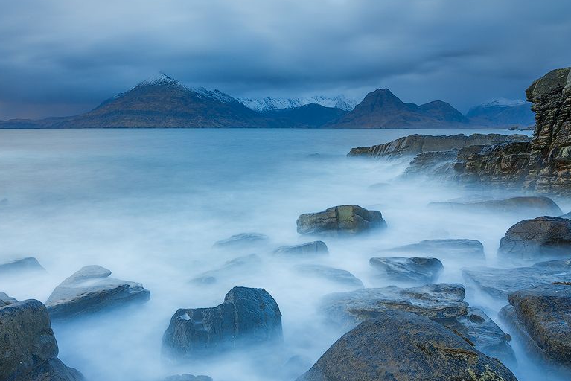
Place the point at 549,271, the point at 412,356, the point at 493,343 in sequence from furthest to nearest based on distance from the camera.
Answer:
the point at 549,271, the point at 493,343, the point at 412,356

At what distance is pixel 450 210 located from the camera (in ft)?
56.1

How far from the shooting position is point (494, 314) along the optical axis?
792 cm

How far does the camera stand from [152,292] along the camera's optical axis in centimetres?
936

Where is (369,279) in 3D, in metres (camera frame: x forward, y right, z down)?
(9.96, 1.90, 2.08)

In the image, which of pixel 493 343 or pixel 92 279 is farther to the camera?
pixel 92 279

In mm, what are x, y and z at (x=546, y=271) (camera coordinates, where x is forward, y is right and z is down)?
(9233, 5260, 1629)

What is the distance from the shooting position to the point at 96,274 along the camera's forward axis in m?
9.19

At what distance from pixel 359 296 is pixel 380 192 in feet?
55.5

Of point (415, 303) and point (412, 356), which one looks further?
point (415, 303)

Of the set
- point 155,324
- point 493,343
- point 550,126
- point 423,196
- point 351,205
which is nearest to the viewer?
point 493,343

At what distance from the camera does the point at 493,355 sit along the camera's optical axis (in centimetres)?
623

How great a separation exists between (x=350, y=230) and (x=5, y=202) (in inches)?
682

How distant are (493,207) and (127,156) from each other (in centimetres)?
4492

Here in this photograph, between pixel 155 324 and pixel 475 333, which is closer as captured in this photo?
pixel 475 333

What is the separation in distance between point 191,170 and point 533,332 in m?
31.7

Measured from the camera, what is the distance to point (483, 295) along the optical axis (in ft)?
27.9

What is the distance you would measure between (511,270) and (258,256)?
19.5ft

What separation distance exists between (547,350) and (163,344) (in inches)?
219

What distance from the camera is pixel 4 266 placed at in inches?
367

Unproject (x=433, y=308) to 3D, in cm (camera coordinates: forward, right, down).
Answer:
(714, 237, 193)

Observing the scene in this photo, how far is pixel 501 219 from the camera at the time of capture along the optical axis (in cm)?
1511

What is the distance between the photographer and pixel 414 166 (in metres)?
28.0
